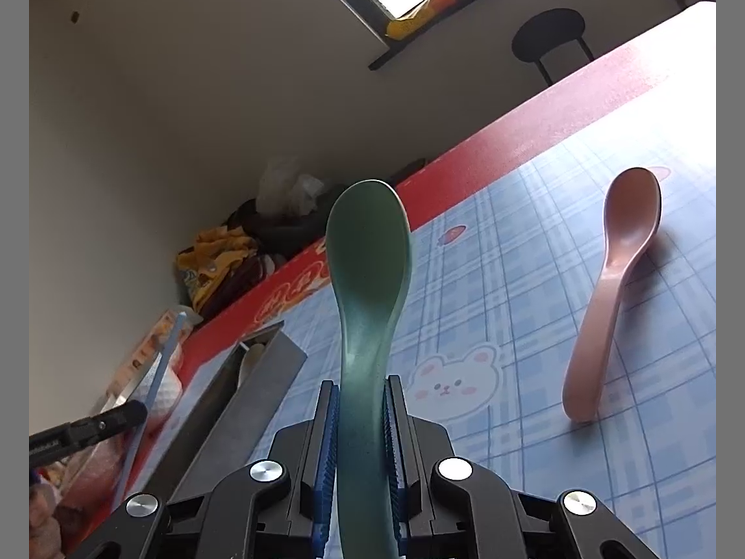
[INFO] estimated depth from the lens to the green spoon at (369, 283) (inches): 5.8
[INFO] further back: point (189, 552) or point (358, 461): point (358, 461)
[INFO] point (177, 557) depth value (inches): 2.4
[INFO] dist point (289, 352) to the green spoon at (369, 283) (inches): 8.9
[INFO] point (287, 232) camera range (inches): 45.0
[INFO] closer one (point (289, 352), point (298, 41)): point (289, 352)
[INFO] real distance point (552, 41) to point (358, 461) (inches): 47.3
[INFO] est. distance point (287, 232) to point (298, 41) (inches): 25.2
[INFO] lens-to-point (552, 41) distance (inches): 35.7
